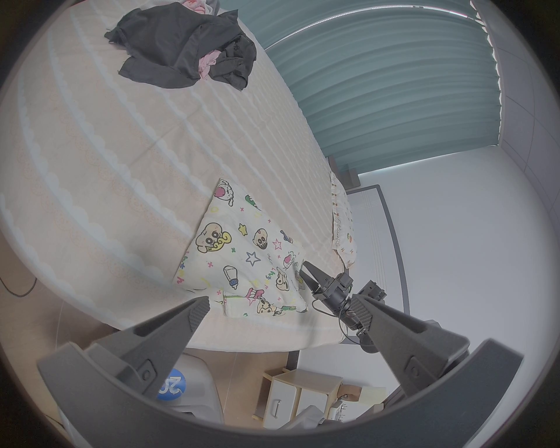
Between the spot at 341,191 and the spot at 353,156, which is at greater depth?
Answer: Given the spot at 341,191 and the spot at 353,156, the farther one from the lens is the spot at 353,156.
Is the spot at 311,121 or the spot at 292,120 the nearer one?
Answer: Between the spot at 311,121 and the spot at 292,120, the one that comes first in depth is the spot at 292,120.
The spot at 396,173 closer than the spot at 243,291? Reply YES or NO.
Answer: NO
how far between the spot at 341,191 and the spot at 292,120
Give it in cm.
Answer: Between the spot at 341,191 and the spot at 292,120, the distance is 68.6 centimetres.
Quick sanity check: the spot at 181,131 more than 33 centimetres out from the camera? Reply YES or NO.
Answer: NO
